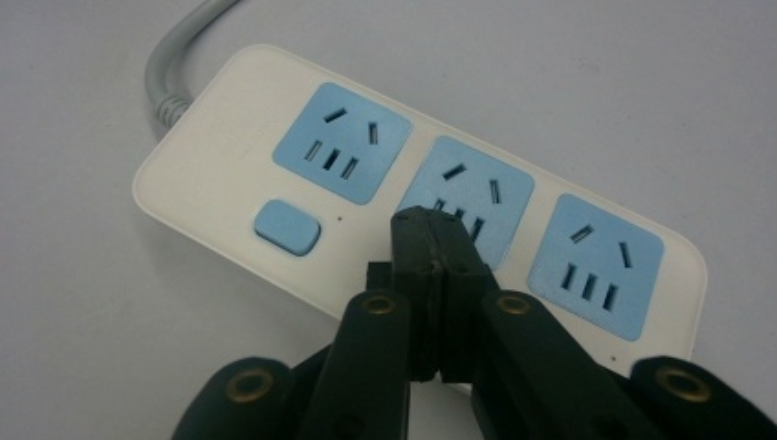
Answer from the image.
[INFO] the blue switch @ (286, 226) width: 12 millimetres.
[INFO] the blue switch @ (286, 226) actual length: 19 millimetres.
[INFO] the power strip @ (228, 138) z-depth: 123 millimetres.
